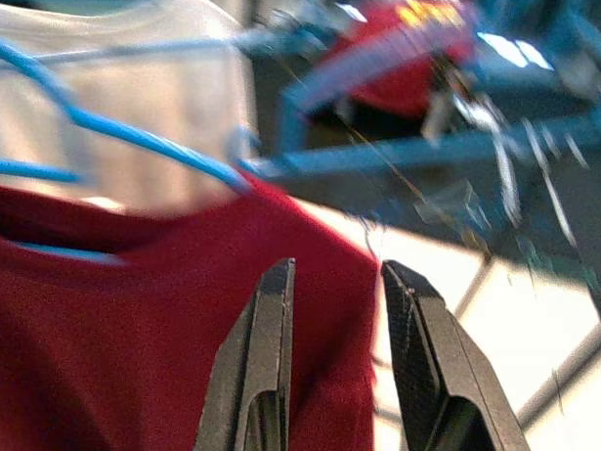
Question: For this image, determine the depth of the surface at (x=416, y=395).
Answer: 3.1 in

Question: Which is farther from the spot the photo was taken from, the surface at (x=67, y=249) or the surface at (x=422, y=277)?
Answer: the surface at (x=67, y=249)

Question: Where along the depth axis is the surface at (x=213, y=39), counting from the camera?
Answer: 16.0 in

Question: I'd like the distance from the camera to the surface at (x=86, y=250).
Answer: 6.0 in

